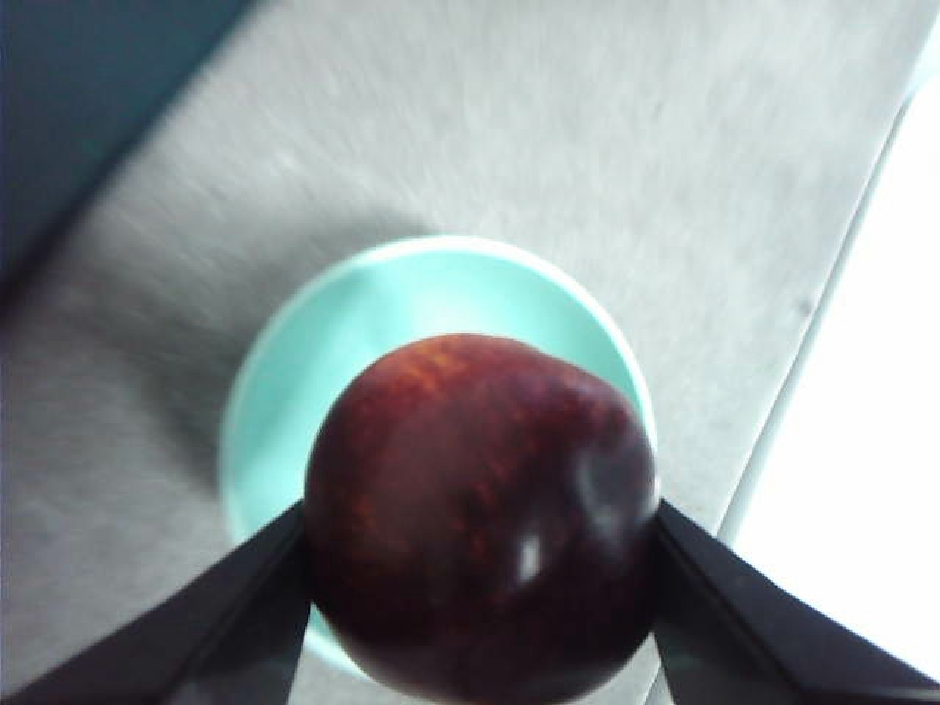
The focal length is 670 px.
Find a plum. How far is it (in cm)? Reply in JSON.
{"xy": [482, 511], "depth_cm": 9.0}
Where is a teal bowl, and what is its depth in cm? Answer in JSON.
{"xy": [281, 397], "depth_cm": 19.6}
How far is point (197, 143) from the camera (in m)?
0.227
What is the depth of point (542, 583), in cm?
9.1
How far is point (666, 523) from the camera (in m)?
0.107
